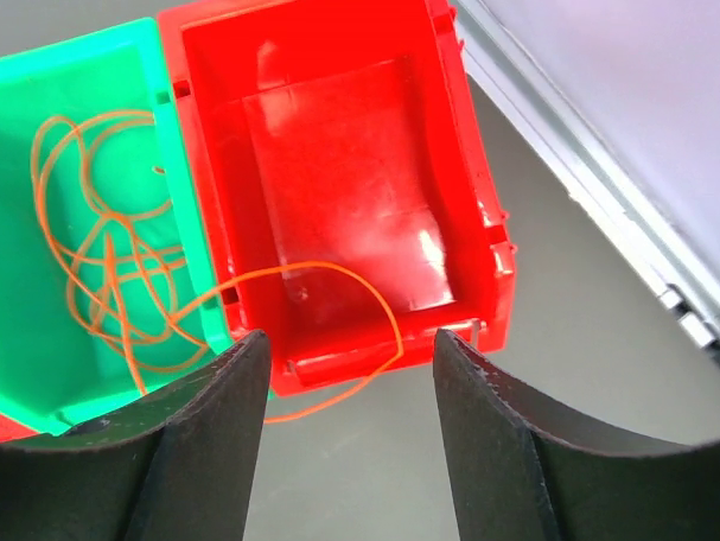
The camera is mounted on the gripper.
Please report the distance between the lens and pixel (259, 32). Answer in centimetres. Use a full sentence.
Pixel (259, 32) is at a depth of 21.1 centimetres.
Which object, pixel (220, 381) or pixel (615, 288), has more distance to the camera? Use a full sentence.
Comparing pixel (615, 288) and pixel (220, 381), the more distant object is pixel (615, 288).
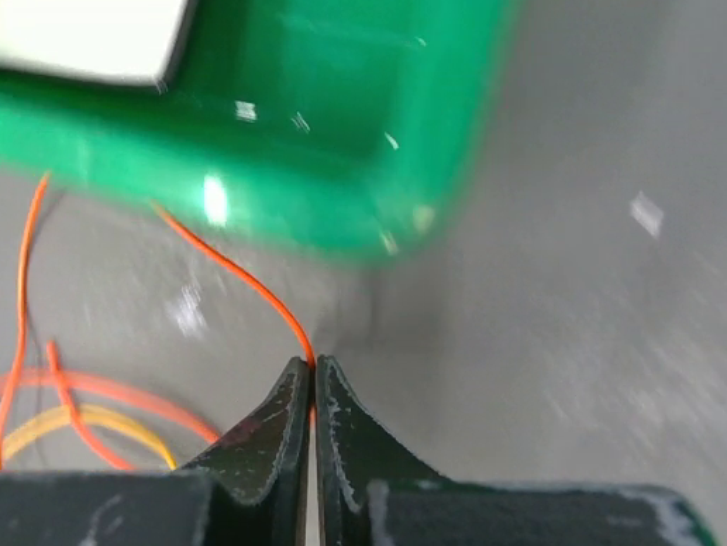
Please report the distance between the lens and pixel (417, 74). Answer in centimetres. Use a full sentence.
Pixel (417, 74) is at a depth of 8.0 centimetres.
